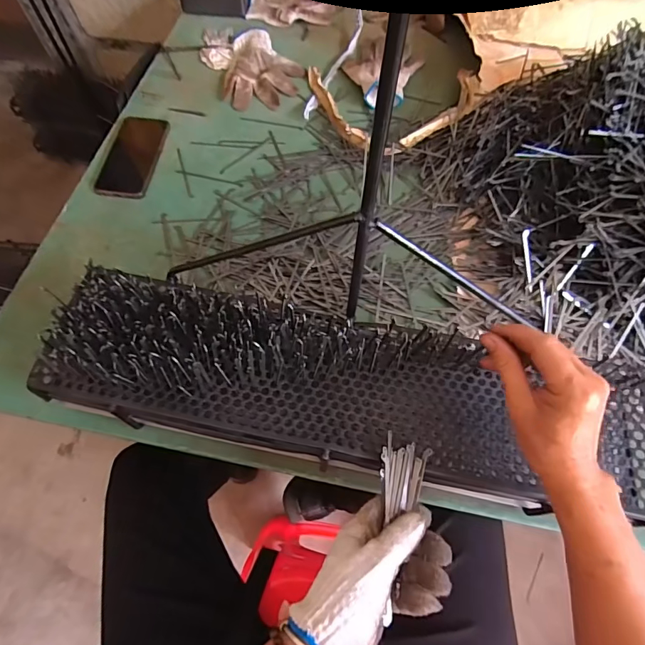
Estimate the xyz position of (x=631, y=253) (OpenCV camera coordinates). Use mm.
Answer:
(363, -82, 487)

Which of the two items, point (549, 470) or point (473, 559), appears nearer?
point (549, 470)

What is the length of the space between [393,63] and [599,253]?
0.44 m

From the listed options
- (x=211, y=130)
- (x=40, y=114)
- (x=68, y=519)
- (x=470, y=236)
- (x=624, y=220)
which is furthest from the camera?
(x=40, y=114)

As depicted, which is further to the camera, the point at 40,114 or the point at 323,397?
the point at 40,114

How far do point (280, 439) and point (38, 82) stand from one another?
1.53m

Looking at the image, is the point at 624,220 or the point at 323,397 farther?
the point at 624,220

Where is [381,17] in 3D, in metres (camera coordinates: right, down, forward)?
(0.120, -0.623, 0.847)

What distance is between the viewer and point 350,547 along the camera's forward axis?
0.32m

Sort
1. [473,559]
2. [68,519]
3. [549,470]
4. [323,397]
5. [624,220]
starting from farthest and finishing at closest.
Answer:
1. [68,519]
2. [624,220]
3. [473,559]
4. [323,397]
5. [549,470]

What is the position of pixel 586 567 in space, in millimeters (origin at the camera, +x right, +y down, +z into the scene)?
(183, 170, 288)

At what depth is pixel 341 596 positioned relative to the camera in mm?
288

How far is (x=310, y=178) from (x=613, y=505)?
0.55 metres

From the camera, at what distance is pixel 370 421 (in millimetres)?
405

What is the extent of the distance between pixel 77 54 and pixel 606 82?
56.90 inches

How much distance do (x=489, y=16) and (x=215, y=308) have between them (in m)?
0.77

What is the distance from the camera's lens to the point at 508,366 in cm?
31.9

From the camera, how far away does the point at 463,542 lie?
464 millimetres

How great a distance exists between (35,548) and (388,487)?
3.301 ft

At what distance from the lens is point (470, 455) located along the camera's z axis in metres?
0.41

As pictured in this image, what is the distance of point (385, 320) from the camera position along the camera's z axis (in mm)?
545

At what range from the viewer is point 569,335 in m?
0.52

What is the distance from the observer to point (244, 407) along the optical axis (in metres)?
0.41
